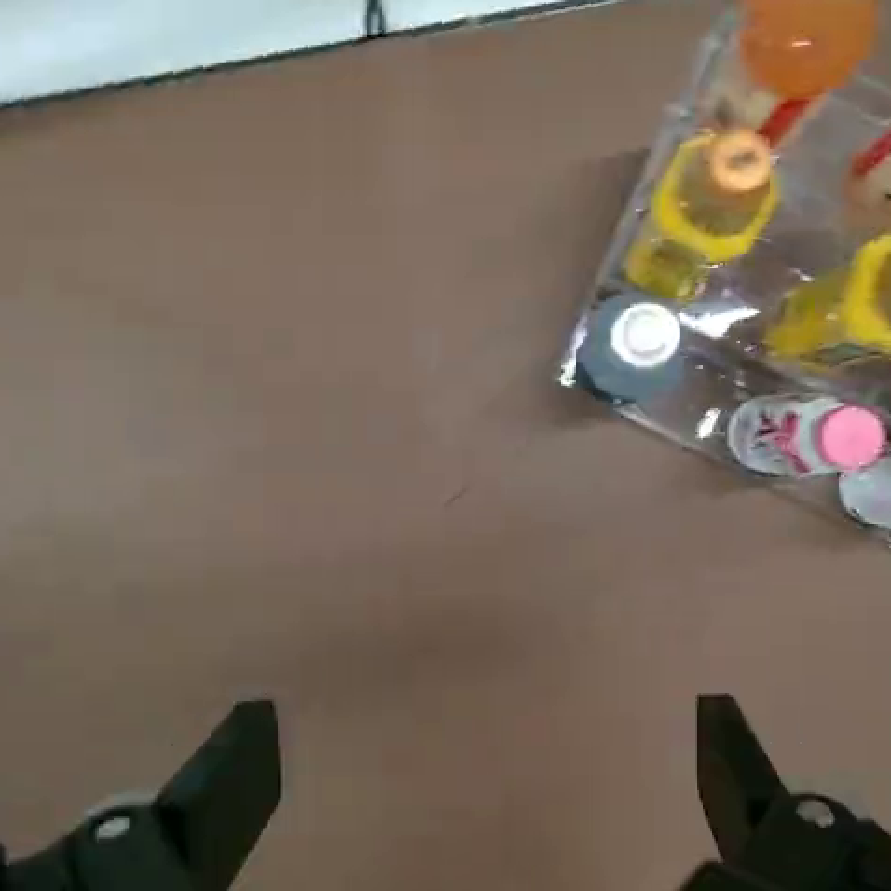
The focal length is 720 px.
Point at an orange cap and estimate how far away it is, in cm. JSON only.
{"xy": [740, 153], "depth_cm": 33.8}
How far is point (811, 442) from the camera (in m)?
0.468
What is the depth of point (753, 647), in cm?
65.7
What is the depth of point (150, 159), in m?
0.655
